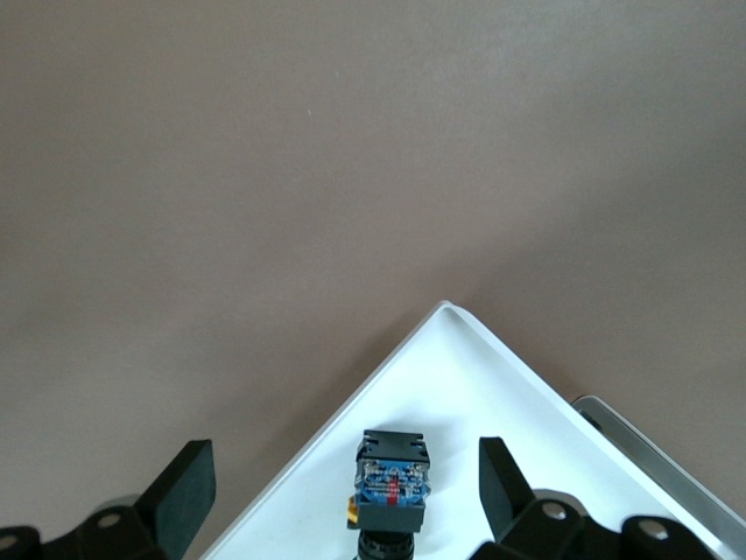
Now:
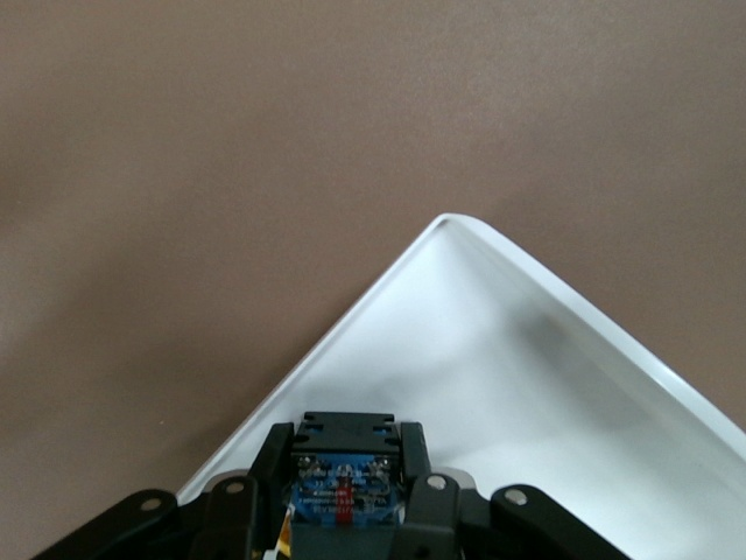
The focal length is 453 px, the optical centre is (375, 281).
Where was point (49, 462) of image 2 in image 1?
[161, 462]
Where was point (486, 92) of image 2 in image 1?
[484, 187]
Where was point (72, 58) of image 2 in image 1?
[177, 170]
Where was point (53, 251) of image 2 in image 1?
[163, 309]
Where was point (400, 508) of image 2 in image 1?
[427, 496]
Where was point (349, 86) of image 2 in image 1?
[381, 185]
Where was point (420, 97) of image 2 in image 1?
[434, 191]
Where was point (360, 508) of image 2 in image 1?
[403, 494]
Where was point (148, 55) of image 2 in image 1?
[232, 166]
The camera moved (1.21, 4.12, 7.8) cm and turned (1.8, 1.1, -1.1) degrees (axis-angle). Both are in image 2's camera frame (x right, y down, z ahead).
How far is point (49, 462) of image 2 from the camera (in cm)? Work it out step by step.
Same point in image 1: (161, 462)
Lens distortion: small
Corrected for the turn = (161, 462) rotated by (-1.8, -1.1, 1.1) degrees = (144, 476)
Disparity in x = 144 - 49 = 95 px
Pixels from centre = 144 - 375 = -231 px
Depth = (focal length · move right - pixels from centre · move ahead) / disparity = (453 · 1.21 - (-231) · 7.8) / 95 = (548.13 - (-1801.8)) / 95 = 2349.93 / 95 = 24.7 cm
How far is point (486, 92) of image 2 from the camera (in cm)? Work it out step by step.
Same point in image 1: (484, 187)
Lens distortion: small
Corrected for the turn = (484, 187) rotated by (-1.8, -1.1, 1.1) degrees = (476, 204)
Disparity in y = 204 - 92 = 112 px
Pixels from centre = 204 - 281 = -77 px
Depth = (focal length · move down - pixels from centre · move ahead) / disparity = (453 · 4.12 - (-77) · 7.8) / 112 = (1866.36 - (-600.6)) / 112 = 2466.96 / 112 = 22.0 cm
